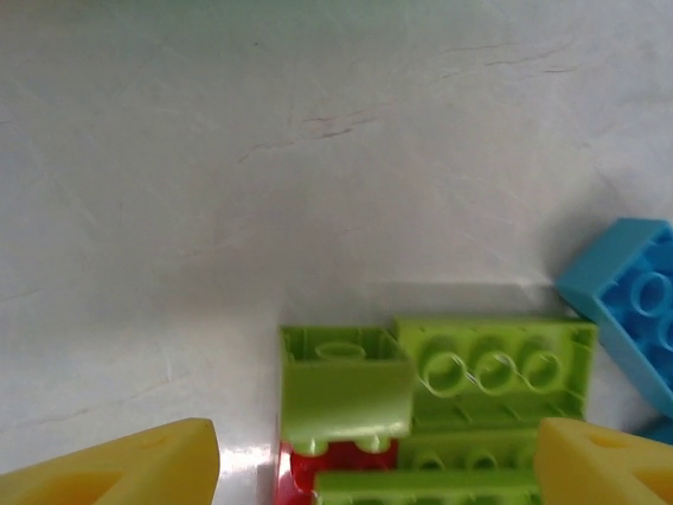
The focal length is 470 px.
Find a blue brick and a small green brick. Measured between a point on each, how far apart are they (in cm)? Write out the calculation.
Blue brick: at (670, 331), depth ≈ 14.2 cm
Small green brick: at (501, 372), depth ≈ 14.0 cm
Offset across the image ≈ 5.4 cm
Depth offset = 14.2 - 14.0 = 0.2 cm
Total distance = √(offset across the image² + depth offset²) = √(5.4² + 0.2²) = 5.4 cm
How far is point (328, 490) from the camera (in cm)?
11.2
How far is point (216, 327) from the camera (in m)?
0.129
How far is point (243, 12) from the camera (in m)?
0.119
